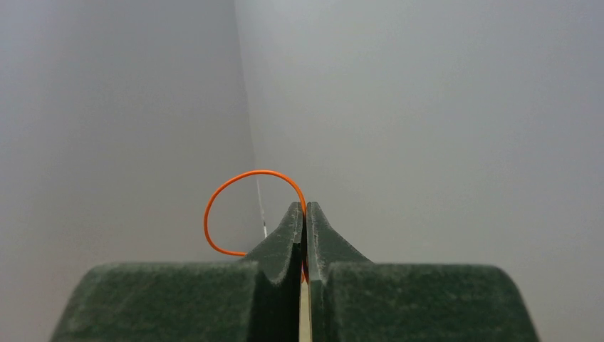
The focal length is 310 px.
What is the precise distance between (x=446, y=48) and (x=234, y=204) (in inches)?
24.21

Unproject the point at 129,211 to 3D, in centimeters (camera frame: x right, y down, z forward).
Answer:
(-36.4, 7.3, 62.9)

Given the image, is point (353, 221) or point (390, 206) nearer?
point (390, 206)

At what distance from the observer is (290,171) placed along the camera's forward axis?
2.204ft

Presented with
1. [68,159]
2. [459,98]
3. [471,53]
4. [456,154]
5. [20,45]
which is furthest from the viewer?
[68,159]

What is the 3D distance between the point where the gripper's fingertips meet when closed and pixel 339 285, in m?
0.12

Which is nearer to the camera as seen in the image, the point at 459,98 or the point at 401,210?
the point at 459,98

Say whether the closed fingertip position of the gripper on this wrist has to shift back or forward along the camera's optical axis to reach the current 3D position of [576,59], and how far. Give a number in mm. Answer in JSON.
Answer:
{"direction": "forward", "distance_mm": 110}

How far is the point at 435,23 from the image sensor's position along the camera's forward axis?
1.107ft

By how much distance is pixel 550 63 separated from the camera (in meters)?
0.27

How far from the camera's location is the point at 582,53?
0.26 meters

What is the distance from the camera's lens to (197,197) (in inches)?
28.37

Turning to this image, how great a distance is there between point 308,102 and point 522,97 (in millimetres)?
330

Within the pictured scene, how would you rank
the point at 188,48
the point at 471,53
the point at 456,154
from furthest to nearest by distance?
the point at 188,48
the point at 456,154
the point at 471,53

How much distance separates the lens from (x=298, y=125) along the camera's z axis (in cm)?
59.6

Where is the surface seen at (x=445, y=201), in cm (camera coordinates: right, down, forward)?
(18.0, 3.4, 40.3)

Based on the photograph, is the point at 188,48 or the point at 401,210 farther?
the point at 188,48

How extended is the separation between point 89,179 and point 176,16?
0.34 m

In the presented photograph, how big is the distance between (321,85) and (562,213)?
1.180ft

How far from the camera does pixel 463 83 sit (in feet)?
1.10

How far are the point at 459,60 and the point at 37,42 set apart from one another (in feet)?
1.94

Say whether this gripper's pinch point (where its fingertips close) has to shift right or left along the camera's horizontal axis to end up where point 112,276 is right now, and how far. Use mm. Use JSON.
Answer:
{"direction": "left", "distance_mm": 19}

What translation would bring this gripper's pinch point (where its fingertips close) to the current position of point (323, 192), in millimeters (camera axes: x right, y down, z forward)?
(33, 17, 453)

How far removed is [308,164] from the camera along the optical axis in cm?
61.2

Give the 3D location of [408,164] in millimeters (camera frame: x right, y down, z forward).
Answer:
(140, -16, 429)

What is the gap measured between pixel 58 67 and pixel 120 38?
0.344 ft

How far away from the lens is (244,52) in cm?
65.9
